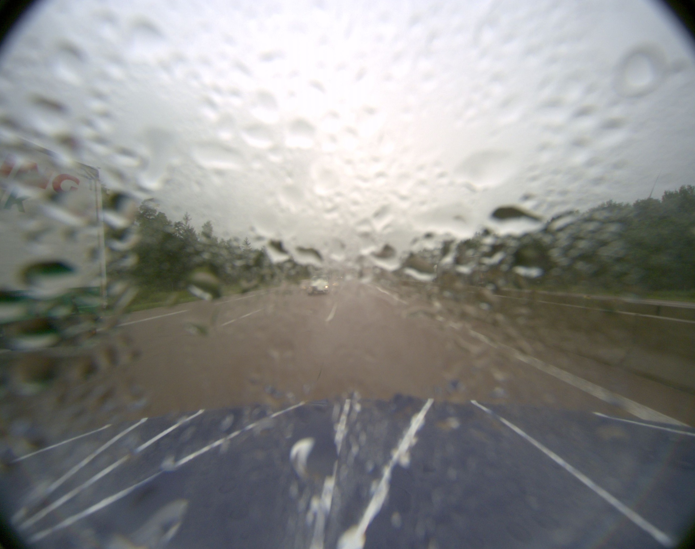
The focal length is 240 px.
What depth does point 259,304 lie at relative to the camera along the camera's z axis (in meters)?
14.7

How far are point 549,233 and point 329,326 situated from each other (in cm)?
6986

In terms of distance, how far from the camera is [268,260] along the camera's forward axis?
249ft

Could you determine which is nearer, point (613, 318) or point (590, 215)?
point (613, 318)

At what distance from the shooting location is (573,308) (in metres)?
6.92

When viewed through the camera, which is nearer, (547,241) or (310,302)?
(310,302)

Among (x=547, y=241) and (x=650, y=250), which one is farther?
(x=547, y=241)

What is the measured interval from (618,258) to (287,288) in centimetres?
5159

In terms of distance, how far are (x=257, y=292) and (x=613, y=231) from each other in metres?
64.6

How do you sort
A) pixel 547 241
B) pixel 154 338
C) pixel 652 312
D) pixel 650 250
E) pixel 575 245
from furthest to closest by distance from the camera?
pixel 547 241 → pixel 575 245 → pixel 650 250 → pixel 154 338 → pixel 652 312

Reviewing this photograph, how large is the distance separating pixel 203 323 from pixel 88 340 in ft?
13.8

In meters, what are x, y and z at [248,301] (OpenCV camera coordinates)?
(-6.94, 1.66, 16.92)

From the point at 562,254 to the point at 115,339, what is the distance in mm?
68031

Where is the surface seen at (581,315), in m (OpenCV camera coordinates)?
(6.36, 1.03, 6.67)

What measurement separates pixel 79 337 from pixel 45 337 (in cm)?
71

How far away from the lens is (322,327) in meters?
7.73

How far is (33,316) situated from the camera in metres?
4.10

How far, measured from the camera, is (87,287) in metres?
4.96

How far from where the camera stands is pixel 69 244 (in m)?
4.73

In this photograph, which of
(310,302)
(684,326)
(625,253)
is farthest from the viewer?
(625,253)

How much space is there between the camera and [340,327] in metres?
7.74

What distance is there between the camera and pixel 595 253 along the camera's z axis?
43536 mm

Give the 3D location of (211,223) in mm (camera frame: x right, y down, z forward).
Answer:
(-26543, -10331, 47260)
